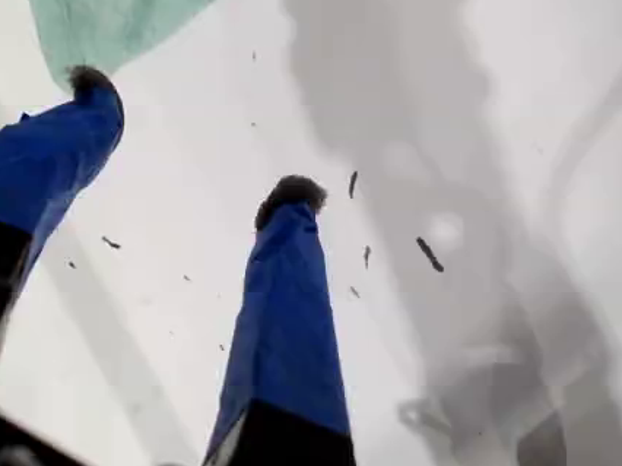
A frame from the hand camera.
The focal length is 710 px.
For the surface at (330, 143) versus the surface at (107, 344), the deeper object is the surface at (107, 344).
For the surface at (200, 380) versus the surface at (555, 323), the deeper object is the surface at (200, 380).
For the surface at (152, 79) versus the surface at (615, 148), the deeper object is the surface at (152, 79).
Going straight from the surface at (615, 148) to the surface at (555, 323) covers 66 millimeters.
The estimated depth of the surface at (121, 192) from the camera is 328 millimeters.
